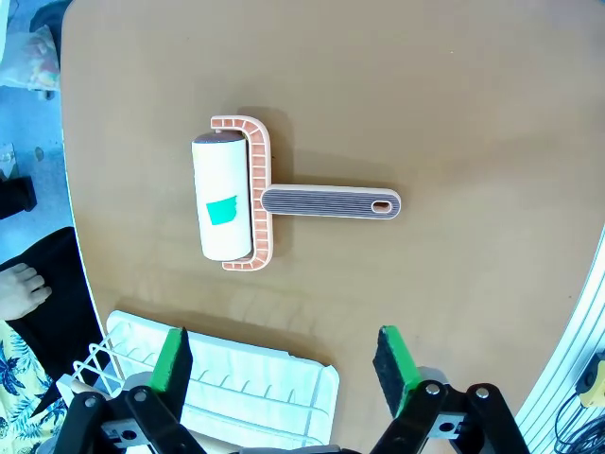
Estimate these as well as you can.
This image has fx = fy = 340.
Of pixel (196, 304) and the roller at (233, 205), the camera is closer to the roller at (233, 205).
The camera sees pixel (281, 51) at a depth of twenty-four centimetres.
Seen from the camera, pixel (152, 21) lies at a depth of twenty-five centimetres.
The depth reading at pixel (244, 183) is twenty-five centimetres.
